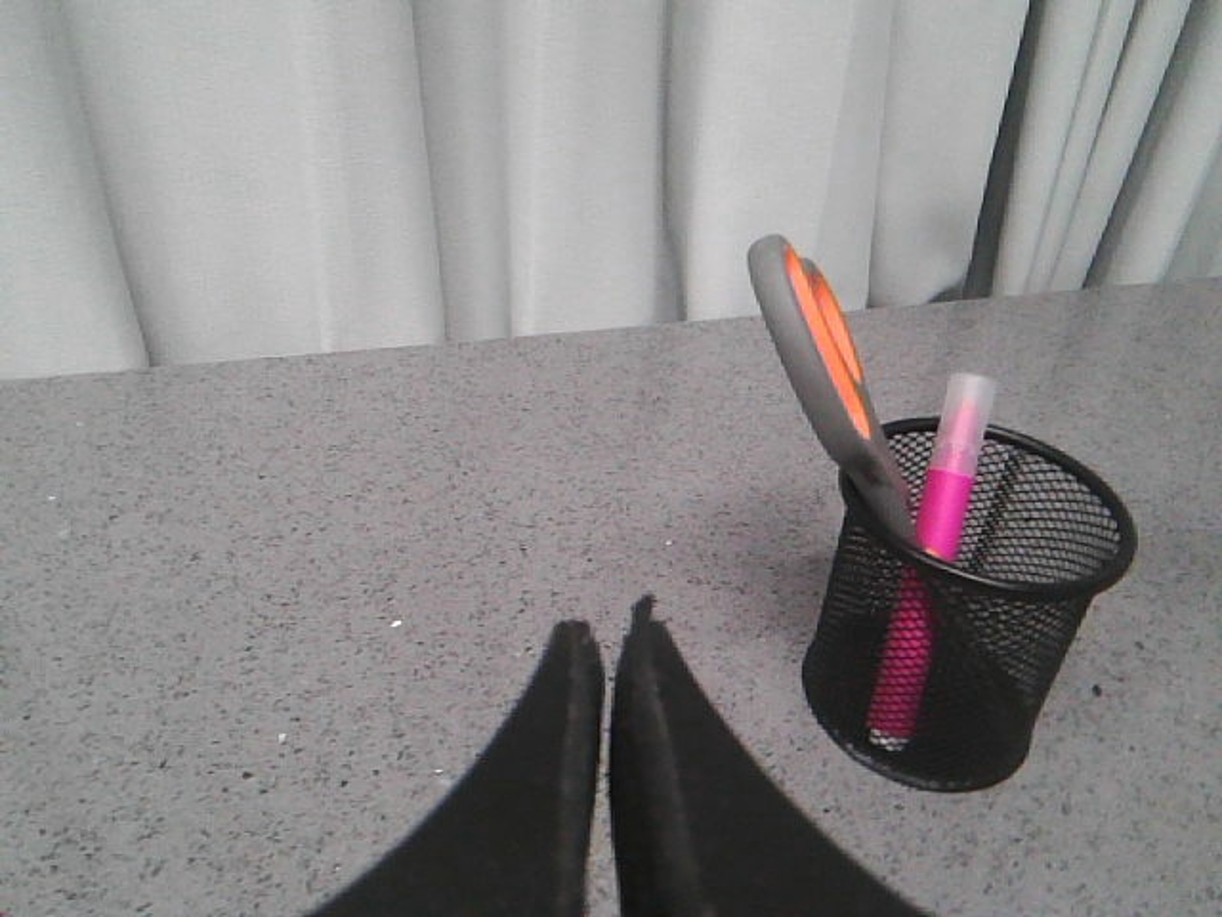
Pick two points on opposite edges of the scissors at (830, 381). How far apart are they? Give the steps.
Actual size ≈ 9.7 cm
Opposite edges: (770, 237), (894, 532)
Size in the image = √((894 − 770)² + (532 − 237)²) = 320 px
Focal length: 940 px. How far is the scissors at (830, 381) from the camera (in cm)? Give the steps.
Depth = focal length × actual size ÷ size in the image = 940 × 9.7 ÷ 320 = 28.5 cm
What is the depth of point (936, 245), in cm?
66.6
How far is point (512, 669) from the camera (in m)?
0.352
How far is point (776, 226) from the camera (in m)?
0.579
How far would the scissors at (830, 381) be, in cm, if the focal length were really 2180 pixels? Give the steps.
Depth = focal length × actual size ÷ size in the image = 2180 × 9.7 ÷ 320 = 66.1 cm
